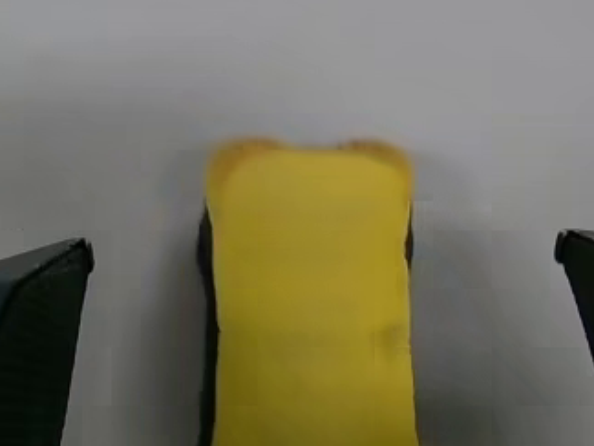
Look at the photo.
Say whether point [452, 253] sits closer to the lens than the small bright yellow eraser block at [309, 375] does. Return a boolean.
False
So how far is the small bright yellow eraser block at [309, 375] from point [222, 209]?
Approximately 3.1 cm
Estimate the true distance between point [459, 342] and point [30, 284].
Approximately 7.7 cm
